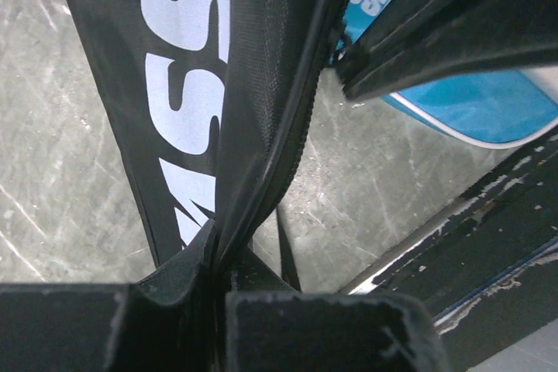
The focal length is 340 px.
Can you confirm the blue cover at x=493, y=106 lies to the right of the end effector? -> yes
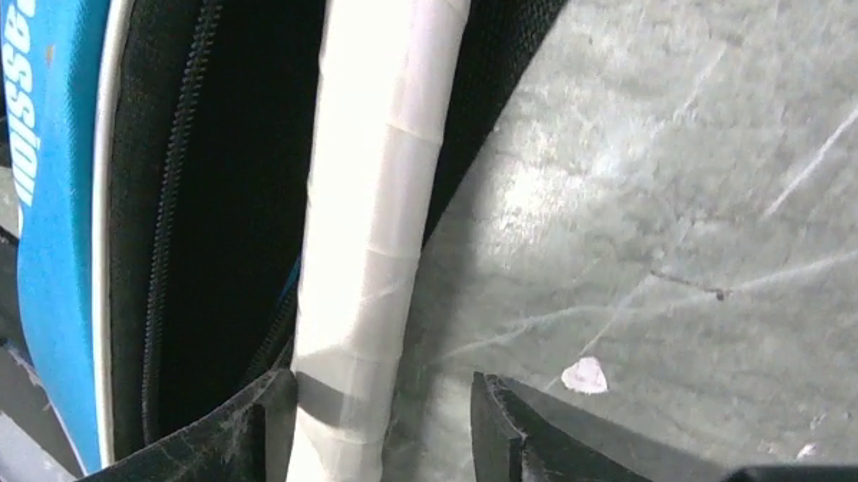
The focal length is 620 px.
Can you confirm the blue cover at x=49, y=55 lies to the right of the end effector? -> no
